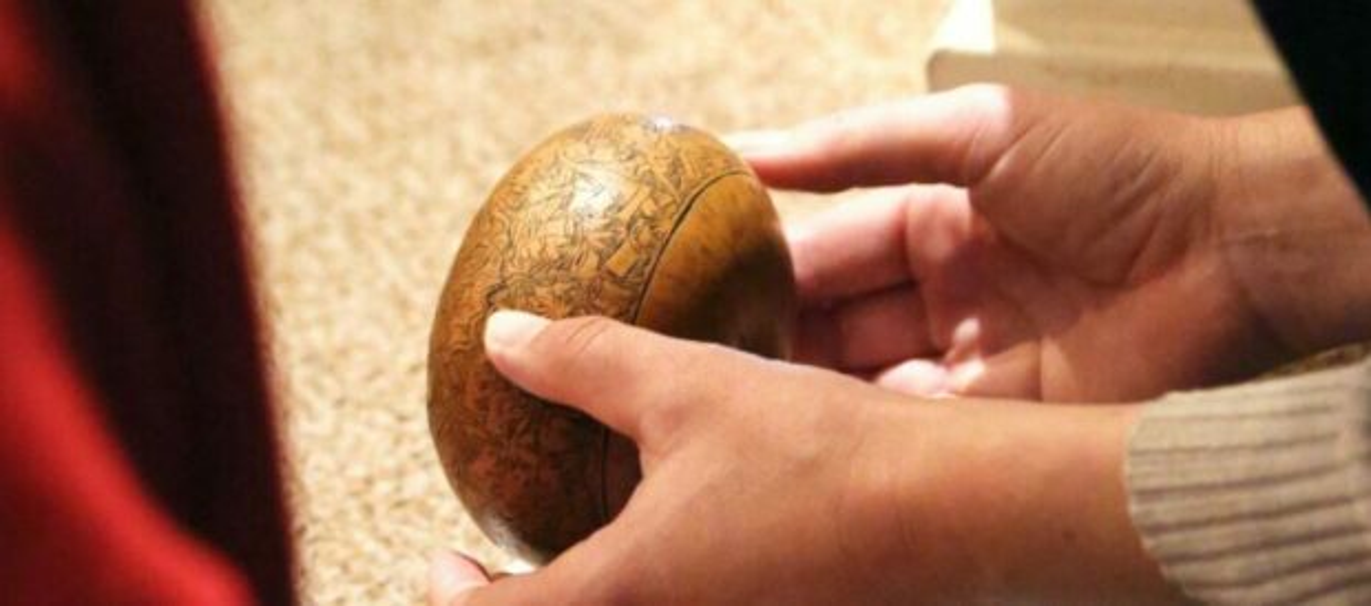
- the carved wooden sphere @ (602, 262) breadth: 4.3 inches.
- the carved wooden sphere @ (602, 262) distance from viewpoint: 23.4 inches.
